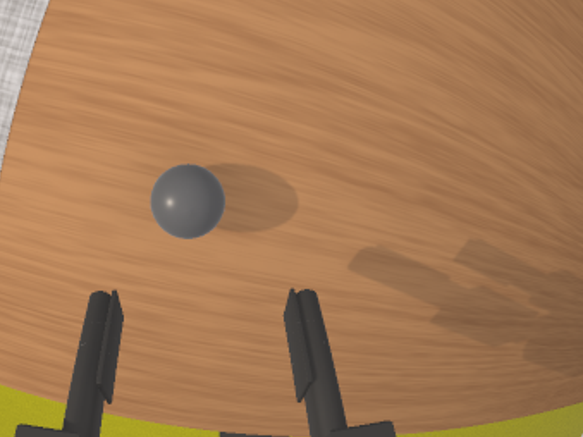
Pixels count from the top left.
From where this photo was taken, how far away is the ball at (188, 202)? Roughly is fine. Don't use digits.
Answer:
eighteen centimetres
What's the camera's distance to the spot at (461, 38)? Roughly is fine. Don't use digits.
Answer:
twenty-four centimetres
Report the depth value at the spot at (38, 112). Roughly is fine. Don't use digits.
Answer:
eighteen centimetres
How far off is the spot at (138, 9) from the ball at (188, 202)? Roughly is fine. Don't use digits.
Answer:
eleven centimetres
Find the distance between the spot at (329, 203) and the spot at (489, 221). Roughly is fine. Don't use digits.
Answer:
fifteen centimetres
